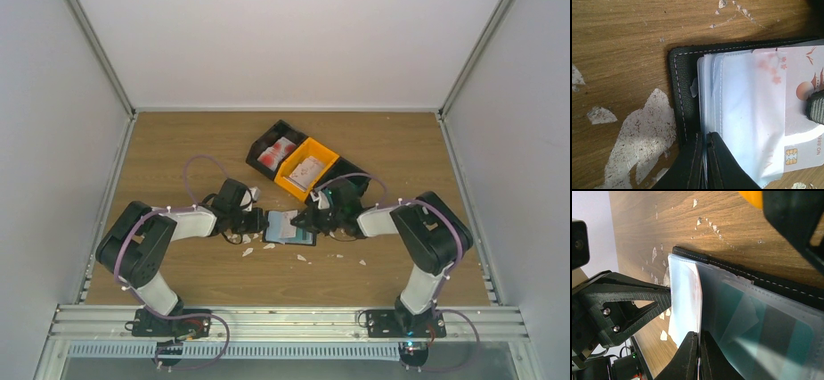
(1) If I want the fingers aimed exactly at the pink-white card at (804,74), how do I shift them without going forward?
A: 7.1 cm left / 1.9 cm up
B: 7.1 cm right / 1.9 cm up
Solution: B
(2) Robot, how far forward along the tool axis is the pink-white card at (804,74) from your fingertips?
A: 7.5 cm
B: 2.8 cm
C: 4.6 cm
Solution: C
